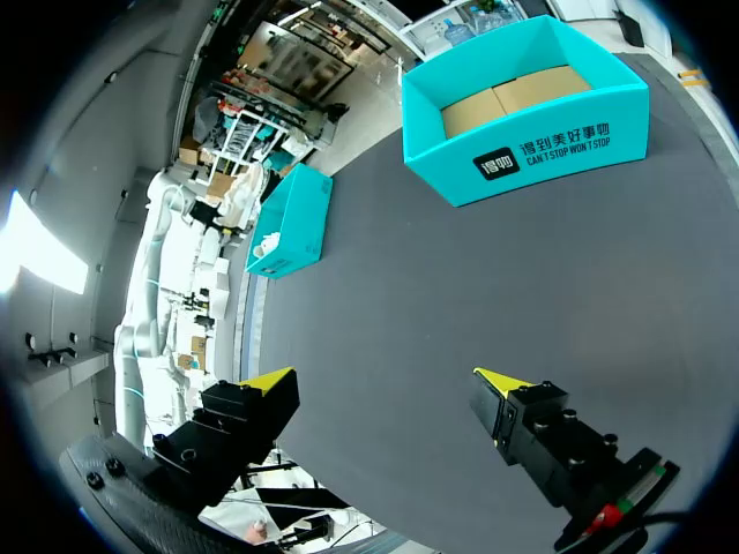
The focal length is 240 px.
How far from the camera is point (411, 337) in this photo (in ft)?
1.345

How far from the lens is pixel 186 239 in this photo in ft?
11.533

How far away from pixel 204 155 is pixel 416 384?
5088mm

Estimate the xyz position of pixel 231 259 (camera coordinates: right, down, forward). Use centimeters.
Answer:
(-155.9, -25.5, 209.5)

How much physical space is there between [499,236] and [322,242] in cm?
51.7

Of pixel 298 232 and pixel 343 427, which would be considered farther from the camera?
pixel 298 232

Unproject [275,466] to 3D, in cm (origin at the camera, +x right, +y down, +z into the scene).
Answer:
(-90.2, 149.8, 141.6)

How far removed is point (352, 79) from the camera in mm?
3318

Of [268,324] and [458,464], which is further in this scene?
[268,324]

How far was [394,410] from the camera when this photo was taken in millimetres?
398

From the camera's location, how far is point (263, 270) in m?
0.811

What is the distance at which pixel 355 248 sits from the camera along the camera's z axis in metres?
0.578

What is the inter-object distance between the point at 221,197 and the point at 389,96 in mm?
2286

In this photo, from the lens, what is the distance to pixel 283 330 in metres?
0.786

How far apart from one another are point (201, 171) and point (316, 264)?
5193mm

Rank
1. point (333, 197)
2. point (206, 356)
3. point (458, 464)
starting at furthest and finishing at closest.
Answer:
point (206, 356), point (333, 197), point (458, 464)

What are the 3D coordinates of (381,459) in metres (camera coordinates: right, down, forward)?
(-0.008, 0.345, 0.386)

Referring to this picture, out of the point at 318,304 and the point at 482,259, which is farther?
the point at 318,304

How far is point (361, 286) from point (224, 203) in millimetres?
647

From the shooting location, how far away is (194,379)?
3223 mm

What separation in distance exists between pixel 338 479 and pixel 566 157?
2.577 ft

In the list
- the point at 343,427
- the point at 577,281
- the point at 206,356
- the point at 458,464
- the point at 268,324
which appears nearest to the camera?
the point at 577,281

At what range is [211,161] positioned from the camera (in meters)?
3.230
